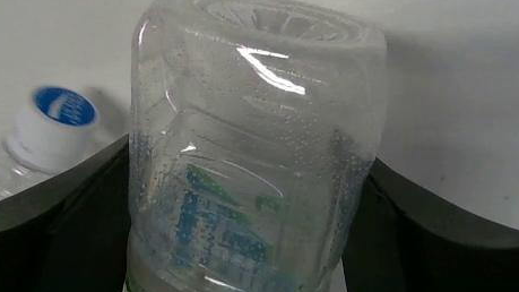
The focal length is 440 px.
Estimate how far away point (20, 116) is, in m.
0.168
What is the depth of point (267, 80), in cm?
15.9
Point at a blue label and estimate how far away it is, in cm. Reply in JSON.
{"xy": [62, 104], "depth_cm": 17.4}
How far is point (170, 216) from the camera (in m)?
0.118
